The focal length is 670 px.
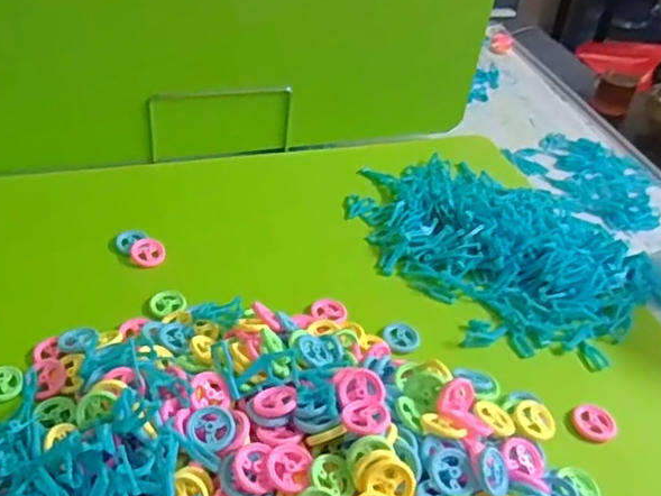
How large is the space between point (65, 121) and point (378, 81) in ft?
1.233

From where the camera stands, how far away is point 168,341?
0.483 m

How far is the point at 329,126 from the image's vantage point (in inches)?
32.38

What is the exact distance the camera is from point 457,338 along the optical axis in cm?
54.7

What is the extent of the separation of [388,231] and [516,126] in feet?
0.964

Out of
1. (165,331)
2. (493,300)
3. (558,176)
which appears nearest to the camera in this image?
(165,331)

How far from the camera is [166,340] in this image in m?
0.485

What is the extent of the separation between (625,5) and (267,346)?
4.540 ft

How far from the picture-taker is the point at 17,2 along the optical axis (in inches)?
28.40

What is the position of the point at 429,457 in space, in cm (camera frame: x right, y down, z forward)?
(6.0, 12.9, 41.7)

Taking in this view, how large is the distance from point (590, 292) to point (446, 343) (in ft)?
0.427

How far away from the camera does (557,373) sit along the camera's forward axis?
537 millimetres

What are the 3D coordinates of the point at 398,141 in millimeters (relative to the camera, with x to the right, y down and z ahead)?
(74, -116, 734)

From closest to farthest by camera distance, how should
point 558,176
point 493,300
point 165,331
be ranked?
1. point 165,331
2. point 493,300
3. point 558,176

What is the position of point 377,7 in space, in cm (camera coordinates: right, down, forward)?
(5.2, -26.9, 74.6)

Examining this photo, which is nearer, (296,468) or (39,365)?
(296,468)

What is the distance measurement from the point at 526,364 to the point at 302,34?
1.523 feet

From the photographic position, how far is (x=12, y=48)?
28.83 inches

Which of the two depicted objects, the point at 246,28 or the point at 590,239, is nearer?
the point at 590,239

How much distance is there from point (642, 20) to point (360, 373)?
139.7cm

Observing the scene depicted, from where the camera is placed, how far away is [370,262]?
608 millimetres

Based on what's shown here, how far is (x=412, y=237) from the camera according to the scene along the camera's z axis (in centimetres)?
61.0

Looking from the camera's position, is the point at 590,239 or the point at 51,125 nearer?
the point at 590,239
